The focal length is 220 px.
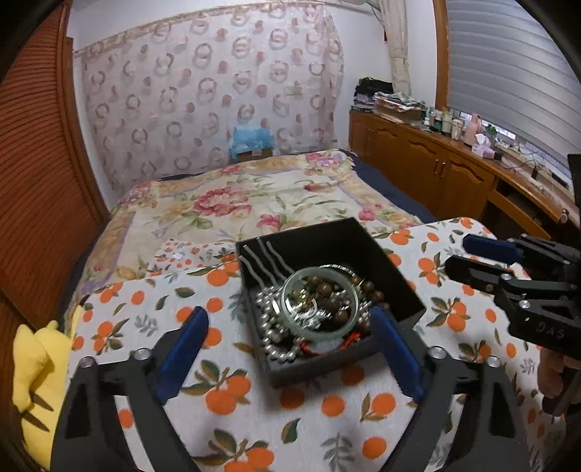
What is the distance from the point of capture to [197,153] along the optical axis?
5.611ft

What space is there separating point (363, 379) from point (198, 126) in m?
1.993

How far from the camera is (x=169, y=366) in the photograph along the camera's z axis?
6.1cm

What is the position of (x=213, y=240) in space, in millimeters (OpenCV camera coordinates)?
(-266, -23, 744)

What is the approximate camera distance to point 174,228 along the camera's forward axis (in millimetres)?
822

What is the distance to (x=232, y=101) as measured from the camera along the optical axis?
60.72 inches

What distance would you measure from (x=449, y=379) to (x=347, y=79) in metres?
2.329

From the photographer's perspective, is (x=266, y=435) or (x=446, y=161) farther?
(x=446, y=161)

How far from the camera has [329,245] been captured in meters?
0.238

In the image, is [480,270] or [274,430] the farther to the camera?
[274,430]

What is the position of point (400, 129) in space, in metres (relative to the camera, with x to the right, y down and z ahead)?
(0.820, -0.877, 1.357)

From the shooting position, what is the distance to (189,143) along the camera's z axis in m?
1.629

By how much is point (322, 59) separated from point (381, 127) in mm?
819

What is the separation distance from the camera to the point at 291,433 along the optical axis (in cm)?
12.9

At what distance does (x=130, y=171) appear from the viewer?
155.1cm

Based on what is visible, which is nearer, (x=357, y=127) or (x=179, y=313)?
(x=179, y=313)

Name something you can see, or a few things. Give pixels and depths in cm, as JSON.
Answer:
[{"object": "black box", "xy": [327, 291], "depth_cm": 19.2}]

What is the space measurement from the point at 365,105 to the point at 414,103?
22.05 inches
